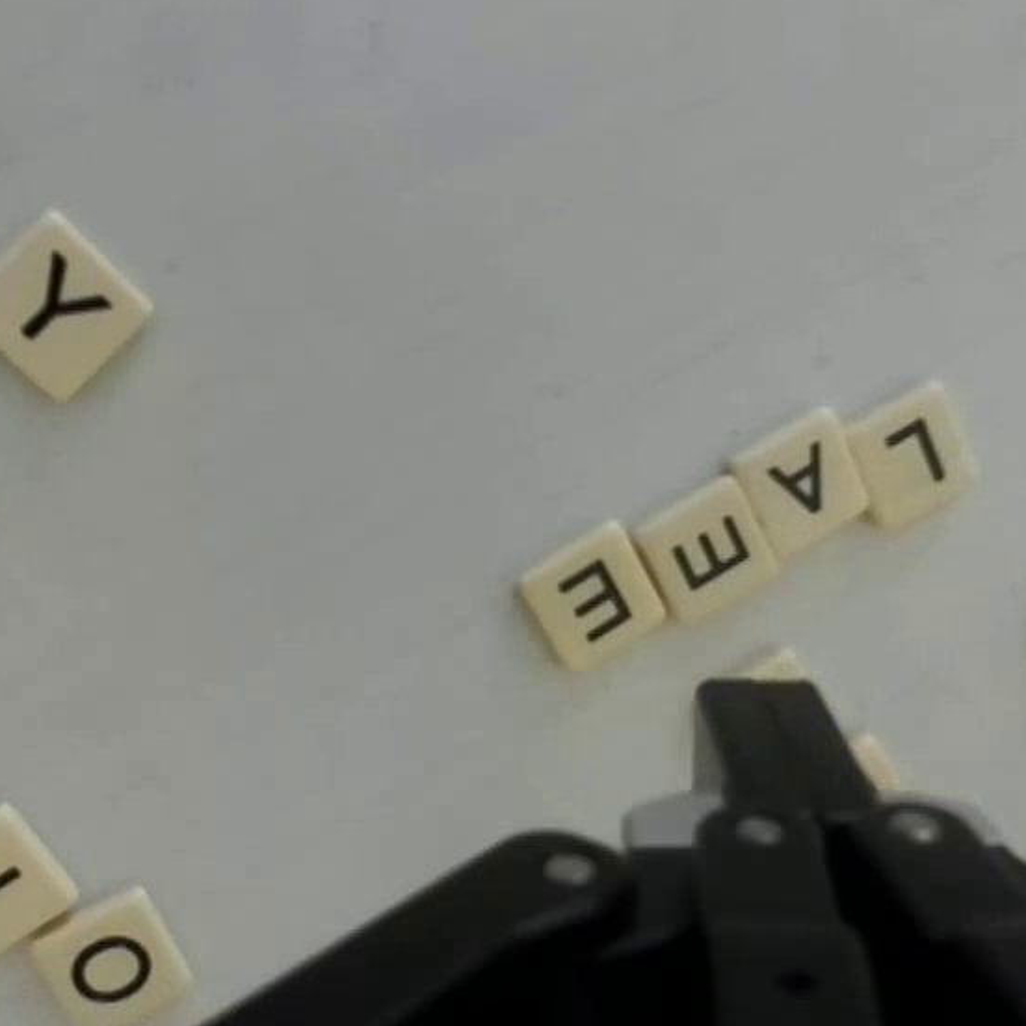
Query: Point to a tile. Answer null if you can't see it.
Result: (802, 486)
